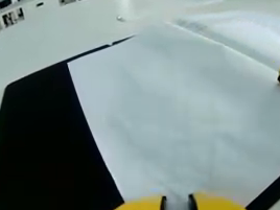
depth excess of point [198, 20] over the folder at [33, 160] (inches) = 7
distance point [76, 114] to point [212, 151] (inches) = 5
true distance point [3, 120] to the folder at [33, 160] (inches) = 4
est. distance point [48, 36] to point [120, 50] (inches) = 11
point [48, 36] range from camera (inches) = 19
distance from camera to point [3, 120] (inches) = 9
